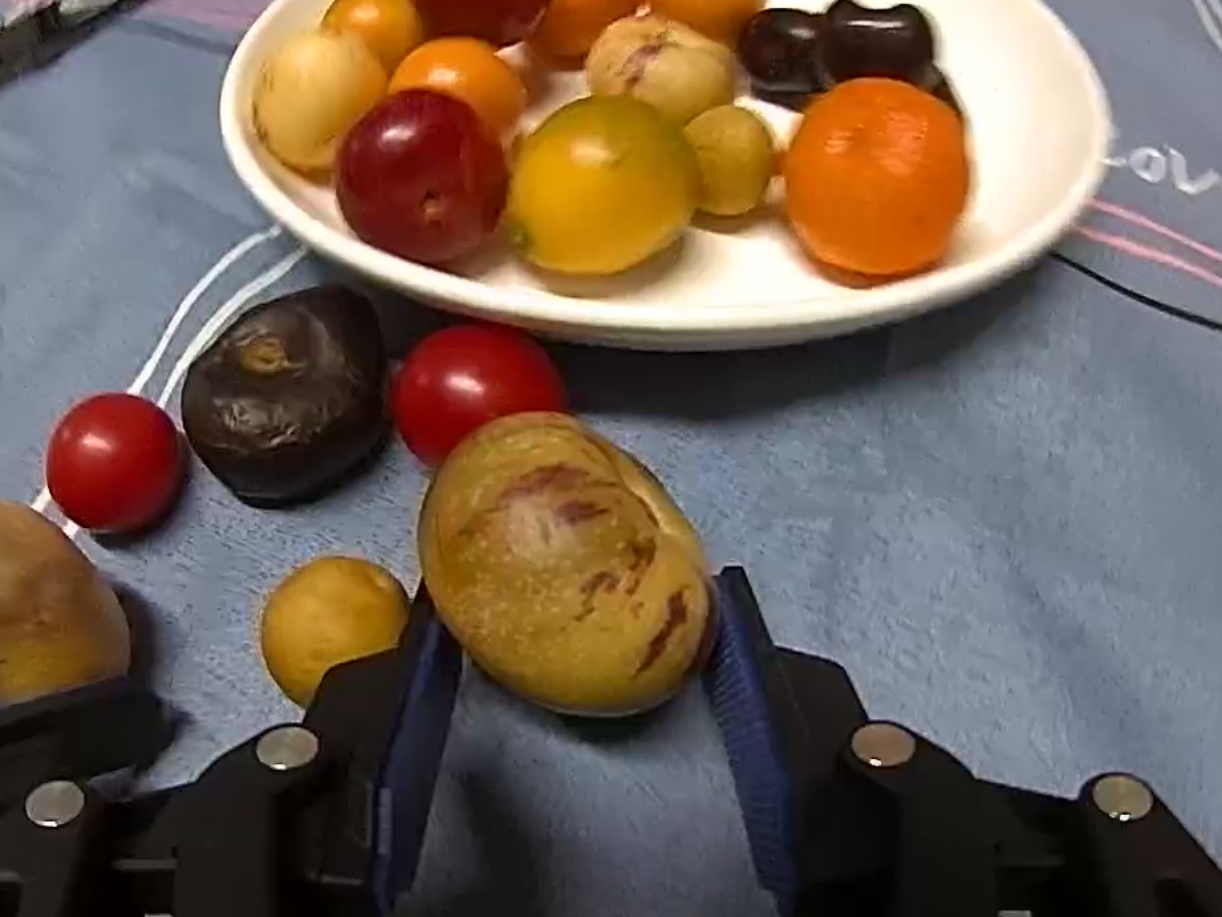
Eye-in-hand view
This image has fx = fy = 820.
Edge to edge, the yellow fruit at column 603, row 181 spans 1.5 inches.
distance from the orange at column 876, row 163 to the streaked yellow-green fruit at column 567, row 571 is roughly 4.4 inches
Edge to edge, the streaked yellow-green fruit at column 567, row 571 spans 1.7 inches.
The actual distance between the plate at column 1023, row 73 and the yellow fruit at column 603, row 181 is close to 6.0 inches.
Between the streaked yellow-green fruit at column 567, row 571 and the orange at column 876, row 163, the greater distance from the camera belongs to the orange.
